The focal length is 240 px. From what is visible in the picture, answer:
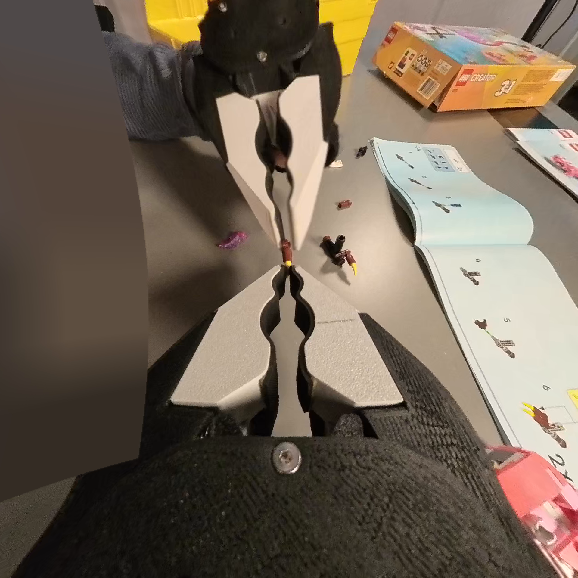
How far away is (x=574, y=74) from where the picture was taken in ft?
7.51

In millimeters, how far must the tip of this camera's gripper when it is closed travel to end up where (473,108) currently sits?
506

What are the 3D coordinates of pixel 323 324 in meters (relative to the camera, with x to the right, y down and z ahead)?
(0.013, 0.013, 0.090)

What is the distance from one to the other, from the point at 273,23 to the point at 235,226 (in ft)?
0.45

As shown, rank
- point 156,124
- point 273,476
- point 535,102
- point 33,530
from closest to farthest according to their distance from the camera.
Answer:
point 273,476 < point 33,530 < point 156,124 < point 535,102

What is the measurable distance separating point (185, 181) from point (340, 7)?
1.129 feet

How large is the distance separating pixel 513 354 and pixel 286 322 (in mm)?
177

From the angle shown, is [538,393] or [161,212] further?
[161,212]

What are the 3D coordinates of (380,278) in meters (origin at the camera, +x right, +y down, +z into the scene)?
(0.081, -0.010, 0.215)

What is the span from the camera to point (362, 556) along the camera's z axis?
3.8 cm

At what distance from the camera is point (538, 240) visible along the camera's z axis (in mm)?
261

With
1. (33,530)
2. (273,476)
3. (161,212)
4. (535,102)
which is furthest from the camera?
(535,102)

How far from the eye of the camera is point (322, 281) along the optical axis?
0.21 m

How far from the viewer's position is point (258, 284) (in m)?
0.11

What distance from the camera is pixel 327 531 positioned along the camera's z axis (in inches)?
1.61

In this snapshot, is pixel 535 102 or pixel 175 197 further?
pixel 535 102

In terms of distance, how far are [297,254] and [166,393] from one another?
170 millimetres

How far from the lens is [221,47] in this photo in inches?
5.79

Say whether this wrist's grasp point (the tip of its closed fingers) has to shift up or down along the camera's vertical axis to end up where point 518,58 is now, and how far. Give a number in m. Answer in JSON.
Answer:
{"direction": "up", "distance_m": 0.360}

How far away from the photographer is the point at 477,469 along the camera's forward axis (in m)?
0.05

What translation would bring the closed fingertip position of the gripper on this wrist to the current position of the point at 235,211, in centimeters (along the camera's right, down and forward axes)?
(-5.3, -6.3, 8.8)

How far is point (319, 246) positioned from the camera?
0.749ft

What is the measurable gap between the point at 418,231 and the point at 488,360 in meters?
0.12

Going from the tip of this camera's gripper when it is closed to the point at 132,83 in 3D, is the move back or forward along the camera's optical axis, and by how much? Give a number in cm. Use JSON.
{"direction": "forward", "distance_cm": 8.8}

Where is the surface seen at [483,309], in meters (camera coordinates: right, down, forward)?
(0.165, 0.017, 0.205)

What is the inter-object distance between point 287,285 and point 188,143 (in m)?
0.24

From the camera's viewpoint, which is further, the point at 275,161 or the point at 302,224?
the point at 275,161
